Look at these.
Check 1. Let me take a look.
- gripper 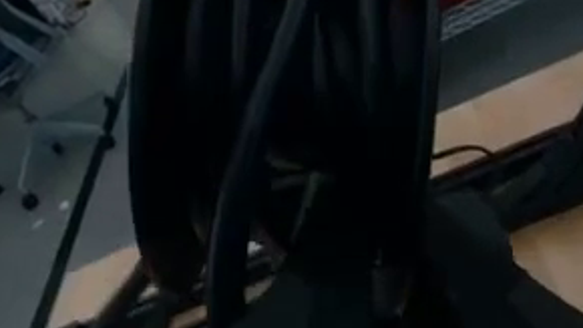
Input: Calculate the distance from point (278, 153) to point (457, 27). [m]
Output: 1.84
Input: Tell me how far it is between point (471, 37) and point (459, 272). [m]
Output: 2.04
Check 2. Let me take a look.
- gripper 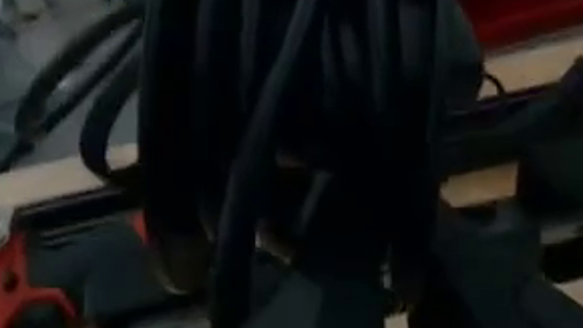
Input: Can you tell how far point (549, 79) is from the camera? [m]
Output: 0.55
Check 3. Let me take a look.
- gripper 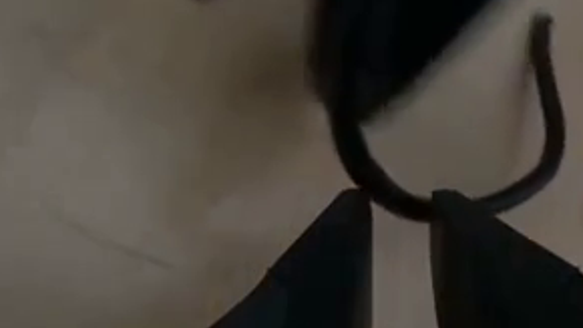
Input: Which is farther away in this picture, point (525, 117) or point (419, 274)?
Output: point (525, 117)
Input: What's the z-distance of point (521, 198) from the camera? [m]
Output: 0.16
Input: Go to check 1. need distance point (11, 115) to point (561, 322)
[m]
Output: 4.04
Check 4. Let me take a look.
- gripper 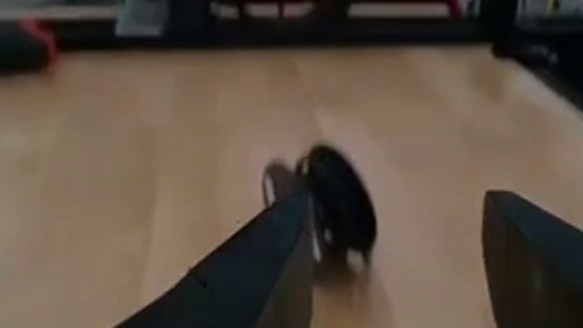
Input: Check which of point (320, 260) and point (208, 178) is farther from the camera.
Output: point (208, 178)
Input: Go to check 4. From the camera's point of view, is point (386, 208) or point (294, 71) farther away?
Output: point (294, 71)
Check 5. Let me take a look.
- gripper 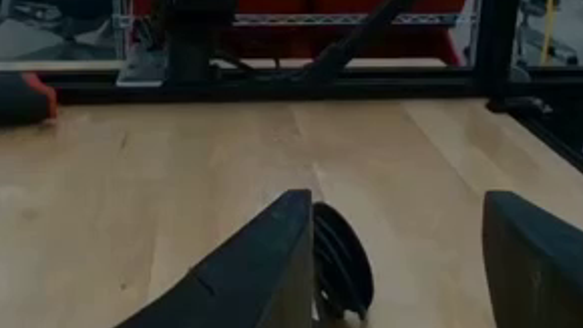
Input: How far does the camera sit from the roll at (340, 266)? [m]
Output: 0.37
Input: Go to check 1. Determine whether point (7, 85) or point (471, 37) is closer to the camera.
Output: point (471, 37)
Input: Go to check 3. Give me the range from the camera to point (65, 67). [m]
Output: 0.12
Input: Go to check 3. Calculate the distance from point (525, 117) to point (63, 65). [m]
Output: 0.11
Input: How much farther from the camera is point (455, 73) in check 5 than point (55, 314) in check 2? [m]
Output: 0.38
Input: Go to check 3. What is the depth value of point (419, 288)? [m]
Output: 0.14
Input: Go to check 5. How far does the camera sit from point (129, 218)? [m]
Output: 0.50
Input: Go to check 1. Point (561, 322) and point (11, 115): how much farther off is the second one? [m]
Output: 3.70
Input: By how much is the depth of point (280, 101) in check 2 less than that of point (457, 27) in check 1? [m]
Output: 1.74
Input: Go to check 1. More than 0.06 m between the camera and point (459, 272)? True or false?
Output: true
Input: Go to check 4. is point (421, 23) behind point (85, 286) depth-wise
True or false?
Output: true
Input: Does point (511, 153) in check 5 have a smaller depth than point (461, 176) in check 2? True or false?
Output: false
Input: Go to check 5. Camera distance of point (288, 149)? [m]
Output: 0.63
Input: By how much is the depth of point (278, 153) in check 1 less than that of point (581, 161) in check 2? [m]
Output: 0.10
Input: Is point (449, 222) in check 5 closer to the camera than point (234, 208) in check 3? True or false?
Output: false
